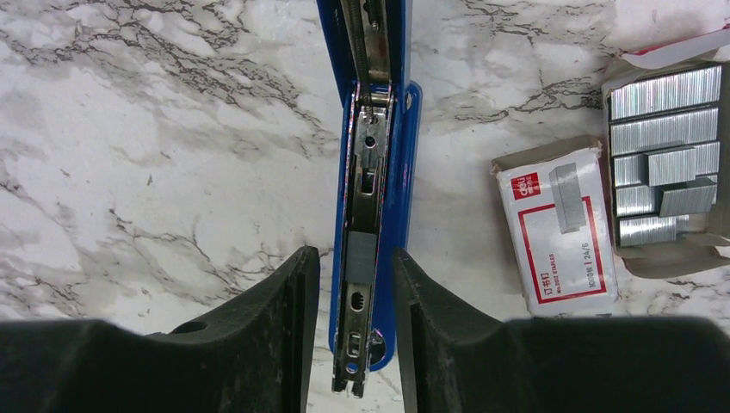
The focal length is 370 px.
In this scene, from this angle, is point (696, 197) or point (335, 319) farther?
point (335, 319)

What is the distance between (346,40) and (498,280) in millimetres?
128

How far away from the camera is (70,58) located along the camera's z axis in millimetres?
185

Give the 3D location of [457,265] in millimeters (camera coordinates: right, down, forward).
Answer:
(44, 27, 180)

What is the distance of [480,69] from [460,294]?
0.105 m

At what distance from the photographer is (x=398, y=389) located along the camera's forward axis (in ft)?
0.703

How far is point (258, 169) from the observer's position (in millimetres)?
185

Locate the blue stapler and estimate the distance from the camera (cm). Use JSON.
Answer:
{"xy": [399, 164], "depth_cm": 15.6}

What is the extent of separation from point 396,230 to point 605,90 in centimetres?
9.7

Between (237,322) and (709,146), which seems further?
(709,146)

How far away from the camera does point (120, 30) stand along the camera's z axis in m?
0.175

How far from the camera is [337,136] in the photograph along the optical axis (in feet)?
0.561

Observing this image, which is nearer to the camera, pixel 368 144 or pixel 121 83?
pixel 368 144

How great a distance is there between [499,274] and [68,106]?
0.238 metres

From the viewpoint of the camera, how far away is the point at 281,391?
86 mm

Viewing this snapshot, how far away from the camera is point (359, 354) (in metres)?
0.168

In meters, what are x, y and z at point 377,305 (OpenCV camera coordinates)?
(0.005, 0.045, 0.174)

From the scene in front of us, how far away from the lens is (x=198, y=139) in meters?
0.186

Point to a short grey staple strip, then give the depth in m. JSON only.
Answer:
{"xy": [360, 256], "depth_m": 0.156}
